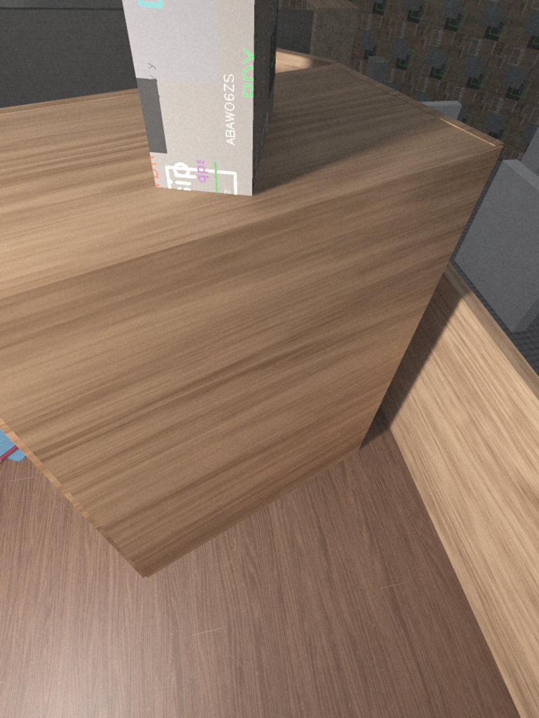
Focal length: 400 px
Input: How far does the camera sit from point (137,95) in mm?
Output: 356 mm
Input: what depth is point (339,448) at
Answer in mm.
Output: 665 mm
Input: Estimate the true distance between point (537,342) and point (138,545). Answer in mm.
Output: 2082 mm
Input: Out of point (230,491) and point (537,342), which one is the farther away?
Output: Point (537,342)
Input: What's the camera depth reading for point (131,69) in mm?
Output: 925 mm
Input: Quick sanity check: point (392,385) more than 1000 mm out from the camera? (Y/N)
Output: N
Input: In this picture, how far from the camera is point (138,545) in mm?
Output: 491 mm
